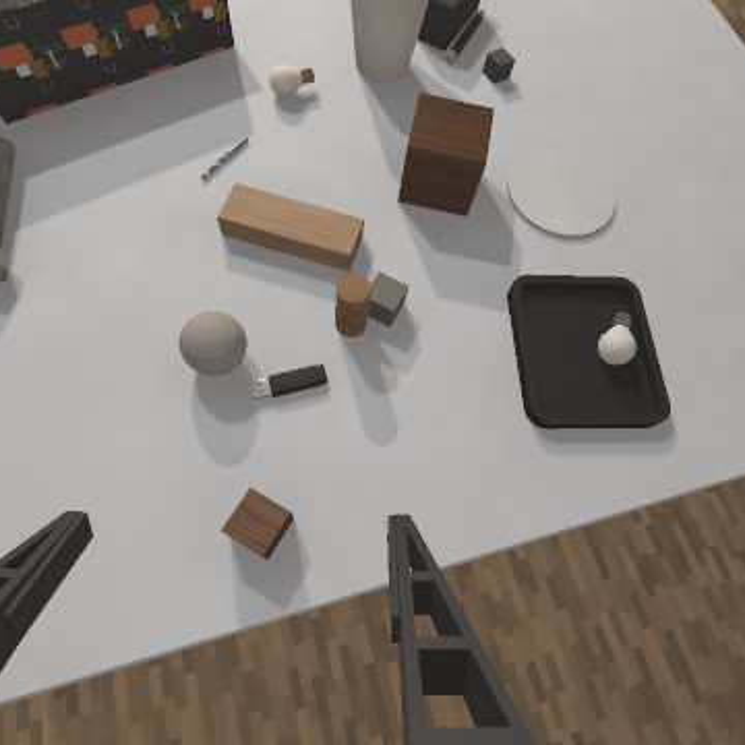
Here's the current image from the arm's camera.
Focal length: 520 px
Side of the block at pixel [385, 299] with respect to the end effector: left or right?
Right
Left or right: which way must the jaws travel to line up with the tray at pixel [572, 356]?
Right
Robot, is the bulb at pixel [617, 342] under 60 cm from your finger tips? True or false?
True
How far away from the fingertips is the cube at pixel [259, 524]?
~17.7 cm
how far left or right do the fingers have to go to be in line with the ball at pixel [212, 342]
Left: 6.7 cm
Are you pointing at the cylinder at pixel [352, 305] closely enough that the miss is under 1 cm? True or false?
False
